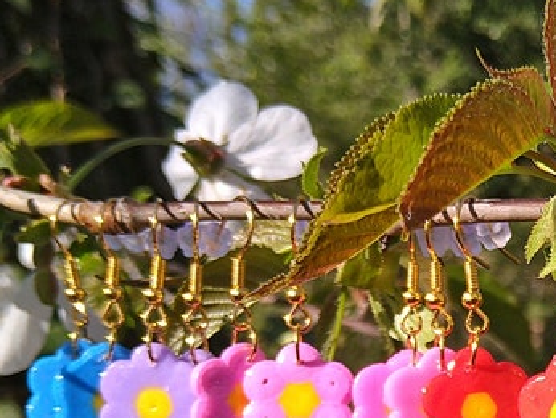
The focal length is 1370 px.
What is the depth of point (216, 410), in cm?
21.8
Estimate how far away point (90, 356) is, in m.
0.23
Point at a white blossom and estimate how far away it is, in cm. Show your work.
Position in the image: (237, 145)
Edge pixels: (163, 164), (310, 127)
Span in pixels = √((310 − 163)² + (164 − 127)²) = 152 px
Actual span ≈ 2.9 cm
Distance = focal length × actual span ÷ span in pixels = 1370 × 2.9 ÷ 152 = 26.1 cm
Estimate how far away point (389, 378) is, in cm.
21.1
